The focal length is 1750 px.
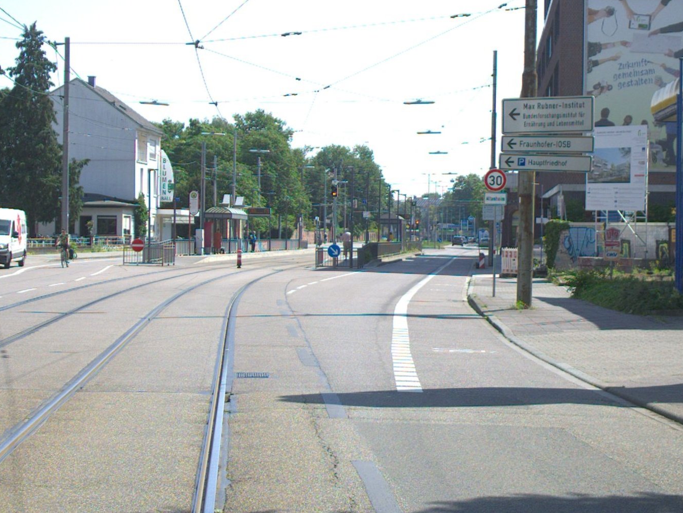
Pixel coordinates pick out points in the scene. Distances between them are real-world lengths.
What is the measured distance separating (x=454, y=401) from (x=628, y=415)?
1.64m

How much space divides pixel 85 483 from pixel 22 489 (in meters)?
0.38

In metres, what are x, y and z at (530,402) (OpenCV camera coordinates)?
(1.74, 1.33, 16.19)

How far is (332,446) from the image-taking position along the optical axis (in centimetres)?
1246

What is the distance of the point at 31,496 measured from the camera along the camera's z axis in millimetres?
9831

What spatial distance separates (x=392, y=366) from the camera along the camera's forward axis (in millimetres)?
19892

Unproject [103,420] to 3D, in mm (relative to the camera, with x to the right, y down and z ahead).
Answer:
(-1888, 1297, 13872)

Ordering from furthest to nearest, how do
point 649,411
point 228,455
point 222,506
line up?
point 649,411, point 228,455, point 222,506

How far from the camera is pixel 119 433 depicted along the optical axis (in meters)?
13.0

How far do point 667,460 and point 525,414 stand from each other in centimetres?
311

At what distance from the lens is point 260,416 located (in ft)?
47.3

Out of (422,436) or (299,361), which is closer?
(422,436)

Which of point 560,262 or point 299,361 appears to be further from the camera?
point 560,262

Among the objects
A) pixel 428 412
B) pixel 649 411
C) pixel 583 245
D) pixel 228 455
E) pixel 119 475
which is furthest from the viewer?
pixel 583 245

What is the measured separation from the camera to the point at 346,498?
996 centimetres

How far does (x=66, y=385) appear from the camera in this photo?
55.2 ft

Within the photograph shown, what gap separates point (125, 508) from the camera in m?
9.44

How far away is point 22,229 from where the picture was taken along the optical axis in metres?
74.1

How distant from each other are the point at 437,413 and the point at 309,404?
1.20 m

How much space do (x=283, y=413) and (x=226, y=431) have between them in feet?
3.75

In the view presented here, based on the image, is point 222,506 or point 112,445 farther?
point 112,445

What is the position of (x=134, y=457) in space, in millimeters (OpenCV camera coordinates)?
(-1381, 1328, 11612)

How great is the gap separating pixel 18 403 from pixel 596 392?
600 centimetres
